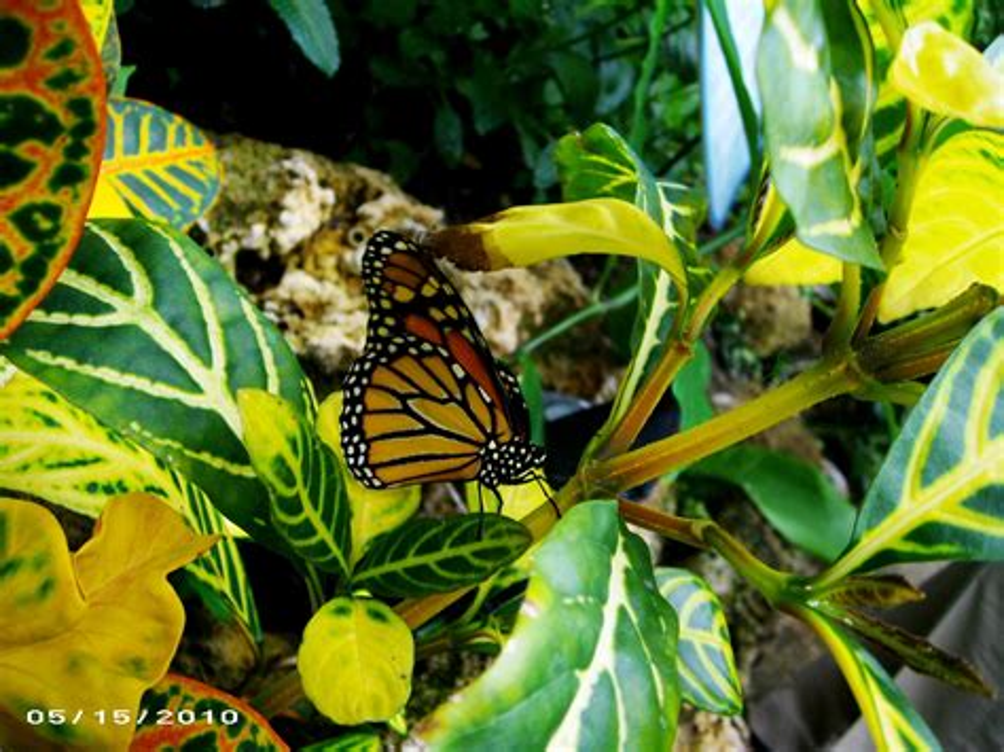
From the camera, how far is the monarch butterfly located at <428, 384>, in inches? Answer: 12.0 in
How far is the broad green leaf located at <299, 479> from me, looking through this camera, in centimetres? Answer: 27.6 cm
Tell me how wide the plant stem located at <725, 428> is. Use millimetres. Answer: 6 mm
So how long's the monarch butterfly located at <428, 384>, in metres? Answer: 0.058 m
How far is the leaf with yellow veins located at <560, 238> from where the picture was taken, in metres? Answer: 0.263 m
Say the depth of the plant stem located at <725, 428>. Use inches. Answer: 11.3 in
